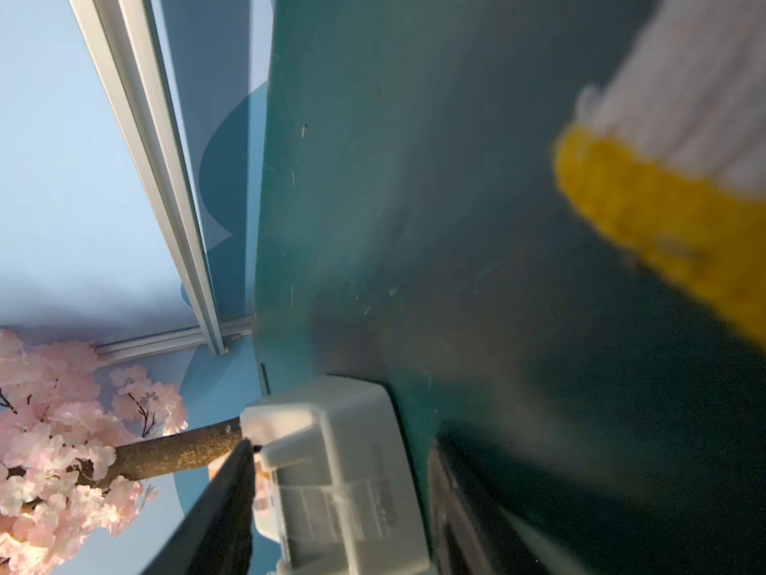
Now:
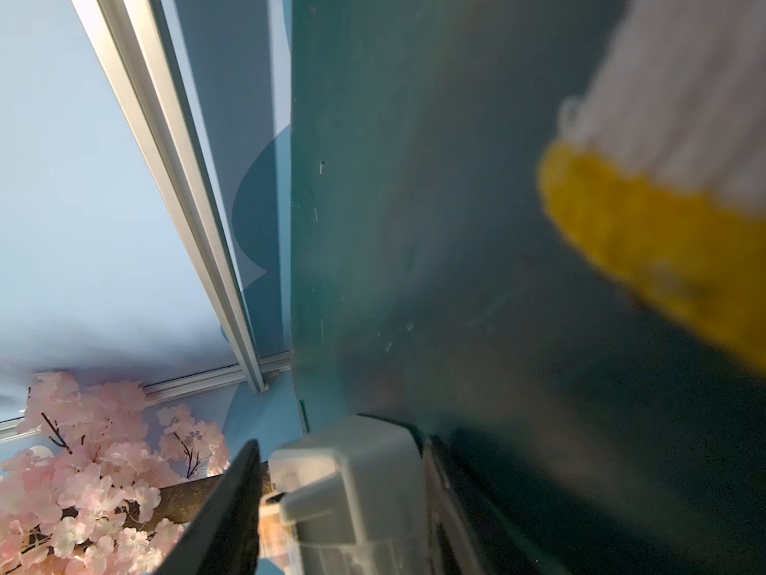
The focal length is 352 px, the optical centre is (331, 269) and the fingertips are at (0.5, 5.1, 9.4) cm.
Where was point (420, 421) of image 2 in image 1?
[395, 379]
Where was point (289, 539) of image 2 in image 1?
[269, 484]
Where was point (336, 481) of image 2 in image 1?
[314, 431]
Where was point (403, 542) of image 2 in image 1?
[377, 483]
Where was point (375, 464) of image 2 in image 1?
[352, 416]
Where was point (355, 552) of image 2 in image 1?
[334, 491]
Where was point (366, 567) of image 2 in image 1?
[345, 503]
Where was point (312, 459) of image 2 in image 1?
[287, 413]
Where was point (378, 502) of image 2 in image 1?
[355, 449]
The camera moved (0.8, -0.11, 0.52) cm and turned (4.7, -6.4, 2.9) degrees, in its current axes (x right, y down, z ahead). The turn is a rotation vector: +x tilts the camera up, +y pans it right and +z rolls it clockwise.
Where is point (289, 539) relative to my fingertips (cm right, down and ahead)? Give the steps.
Match in image 1: (269, 484)
Lens distortion: small
Corrected for the turn = (269, 484) rotated by (-4.7, 6.4, -2.9) degrees = (319, 525)
Parallax in x = 319 - 289 = 30 px
Pixels from centre = 319 - 331 = -12 px
Depth = (focal length * move right - pixels from centre * move ahead) / parallax = (352 * 0.8 - (-12) * 0.52) / 30 = (281.6 - (-6.24)) / 30 = 287.84 / 30 = 9.6 cm
Right of the camera: about -1.2 cm
Down from the camera: about 6.9 cm
Offset = (right, down, depth) - fingertips = (-1.2, 6.9, 9.6) - (0.5, 5.1, 9.4) = (-1.7, 1.8, 0.2) cm
Between the fingers? maybe
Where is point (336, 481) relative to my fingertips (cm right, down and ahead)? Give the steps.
Match in image 1: (314, 431)
Lens distortion: small
Corrected for the turn = (314, 431) rotated by (-4.7, 6.4, -2.9) degrees = (363, 468)
Parallax in x = 363 - 336 = 27 px
Pixels from centre = 363 - 331 = 32 px
Depth = (focal length * move right - pixels from centre * move ahead) / parallax = (352 * 0.8 - 32 * 0.52) / 27 = (281.6 - 16.64) / 27 = 264.96 / 27 = 9.8 cm
Right of the camera: about 0.1 cm
Down from the camera: about 5.5 cm
Offset = (right, down, depth) - fingertips = (0.1, 5.5, 9.8) - (0.5, 5.1, 9.4) = (-0.4, 0.4, 0.4) cm
Between the fingers? yes
